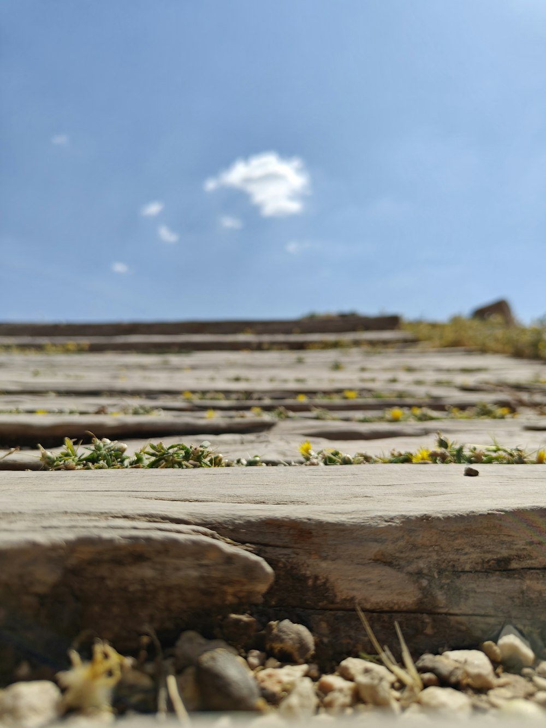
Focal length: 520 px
Between the brown rock seen at 226,683 and the clump of grass seen at 140,459, the greater distance from the camera belongs to the clump of grass.
Between the spot at pixel 124,427 and the spot at pixel 164,594, the greater distance from the camera belongs to the spot at pixel 124,427.
Between the spot at pixel 50,572 and the spot at pixel 378,613, the greater distance from the camera belongs to the spot at pixel 378,613.
A string stretched from the brown rock seen at 226,683 to the spot at pixel 164,594 would measure 6.0 centimeters.
